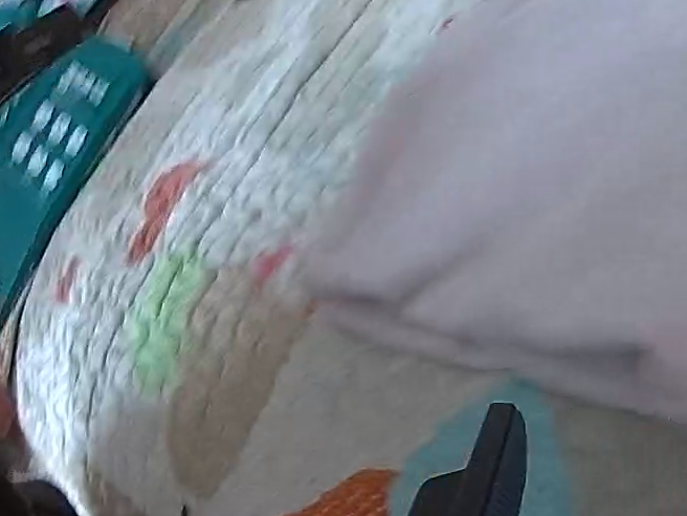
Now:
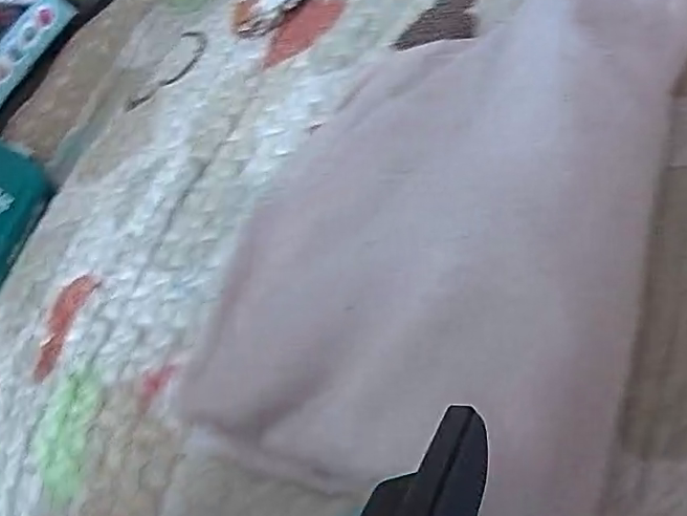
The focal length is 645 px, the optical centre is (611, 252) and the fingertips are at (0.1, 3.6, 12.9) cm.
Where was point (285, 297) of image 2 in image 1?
[425, 177]
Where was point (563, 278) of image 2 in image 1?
out of view
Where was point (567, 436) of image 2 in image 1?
out of view
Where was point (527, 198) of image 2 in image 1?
out of view
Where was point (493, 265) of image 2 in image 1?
[660, 155]
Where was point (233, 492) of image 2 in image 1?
[360, 370]
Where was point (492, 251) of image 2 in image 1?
[658, 142]
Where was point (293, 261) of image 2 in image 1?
[435, 144]
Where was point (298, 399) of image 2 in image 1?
[443, 274]
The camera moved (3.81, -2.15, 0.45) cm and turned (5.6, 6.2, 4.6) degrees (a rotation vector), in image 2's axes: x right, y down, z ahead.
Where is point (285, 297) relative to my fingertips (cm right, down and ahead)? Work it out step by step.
In image 1: (425, 177)
Lens distortion: too large to triangulate
Estimated depth ~ 23.5 cm
Right of the camera ~ -13.1 cm
Down from the camera ~ 1.8 cm
Offset = (right, down, depth) - fingertips = (-13.1, 1.8, 23.5) - (0.1, 3.6, 12.9) = (-13.2, -1.8, 10.6) cm
If I closed now, would that point be between the fingertips? no
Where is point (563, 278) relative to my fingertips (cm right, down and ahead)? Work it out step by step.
In image 1: out of view, so can't triangulate
Estimated depth ~ 19.3 cm
Right of the camera = (x - centre x) * depth / focal length = (563 - 611) * 19.3 / 645 = -1.4 cm
Down from the camera = (y - centre y) * depth / focal length = (278 - 252) * 19.3 / 645 = 0.8 cm
Offset = (right, down, depth) - fingertips = (-1.4, 0.8, 19.3) - (0.1, 3.6, 12.9) = (-1.5, -2.8, 6.4) cm
If I closed now, would that point be between the fingertips? no
